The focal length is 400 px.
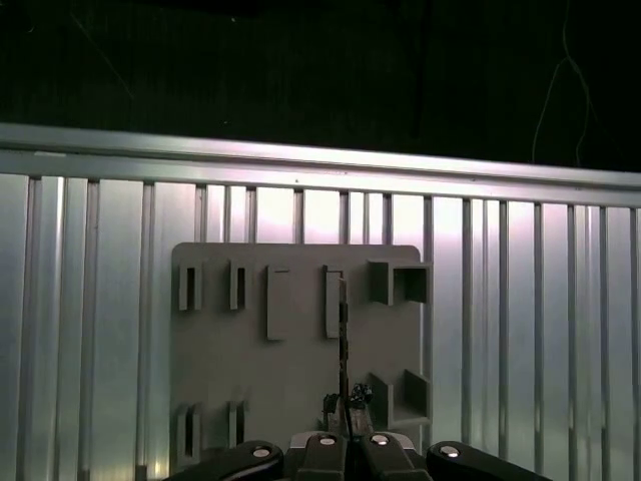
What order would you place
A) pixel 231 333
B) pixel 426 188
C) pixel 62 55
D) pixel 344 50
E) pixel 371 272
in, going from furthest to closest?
pixel 344 50
pixel 62 55
pixel 426 188
pixel 371 272
pixel 231 333

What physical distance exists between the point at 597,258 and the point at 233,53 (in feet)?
3.462

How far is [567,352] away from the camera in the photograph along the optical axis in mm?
387

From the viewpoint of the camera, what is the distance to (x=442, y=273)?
14.19 inches

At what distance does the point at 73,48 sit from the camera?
3.385 feet

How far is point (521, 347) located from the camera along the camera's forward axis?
0.375 m

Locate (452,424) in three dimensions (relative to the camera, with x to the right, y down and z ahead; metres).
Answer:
(0.120, 0.163, 0.357)

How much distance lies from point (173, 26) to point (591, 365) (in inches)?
47.80

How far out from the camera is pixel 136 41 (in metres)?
1.066

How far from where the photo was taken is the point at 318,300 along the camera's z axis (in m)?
0.327

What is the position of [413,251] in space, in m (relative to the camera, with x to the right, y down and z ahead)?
(0.082, 0.005, 0.350)

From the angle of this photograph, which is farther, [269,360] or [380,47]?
[380,47]

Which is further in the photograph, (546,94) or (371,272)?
(546,94)

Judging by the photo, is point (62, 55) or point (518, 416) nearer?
point (518, 416)

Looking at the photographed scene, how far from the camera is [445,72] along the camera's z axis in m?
1.256

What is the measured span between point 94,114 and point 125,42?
0.713 ft

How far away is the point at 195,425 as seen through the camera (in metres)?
0.285

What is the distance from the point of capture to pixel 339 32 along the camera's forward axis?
1195 millimetres

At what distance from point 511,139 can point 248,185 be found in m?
1.227

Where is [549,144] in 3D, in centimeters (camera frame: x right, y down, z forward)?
(77.5, -33.9, 132.9)

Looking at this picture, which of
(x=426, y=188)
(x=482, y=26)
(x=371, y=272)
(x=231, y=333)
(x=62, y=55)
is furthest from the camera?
(x=482, y=26)

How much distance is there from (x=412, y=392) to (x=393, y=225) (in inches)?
5.58

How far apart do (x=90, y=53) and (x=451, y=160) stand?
1084 millimetres
